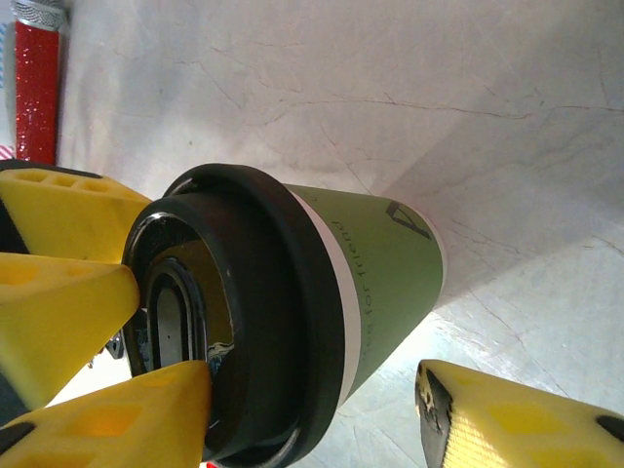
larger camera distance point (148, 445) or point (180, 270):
point (180, 270)
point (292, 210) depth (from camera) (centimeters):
9.2
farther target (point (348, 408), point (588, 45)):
point (348, 408)
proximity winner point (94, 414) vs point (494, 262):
point (94, 414)
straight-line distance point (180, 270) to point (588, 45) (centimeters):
16.1
